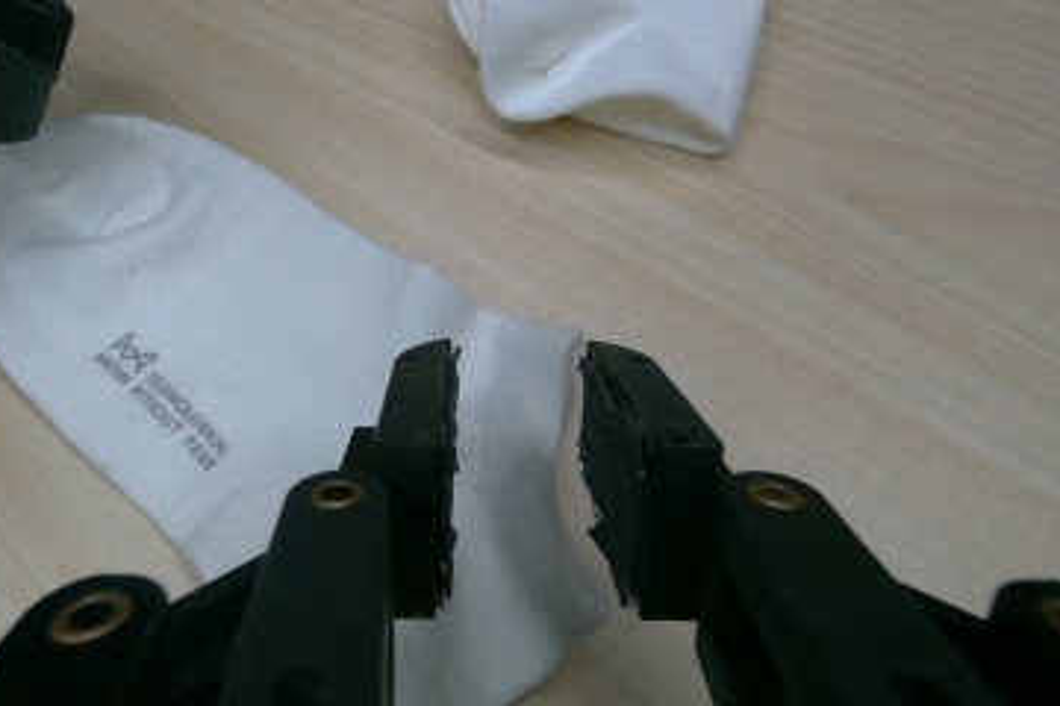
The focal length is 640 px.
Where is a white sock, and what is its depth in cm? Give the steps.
Position in the image: (198, 319)
Endpoints: (191, 561), (363, 239)
Span in the image = √((363 - 191)² + (561 - 239)²) = 365 px
True span ≈ 8.4 cm
Distance from the camera = focal length · true span / span in the image = 640 · 8.4 / 365 = 14.7 cm
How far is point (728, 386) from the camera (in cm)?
14.2
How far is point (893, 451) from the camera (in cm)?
13.4
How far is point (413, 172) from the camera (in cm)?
17.7
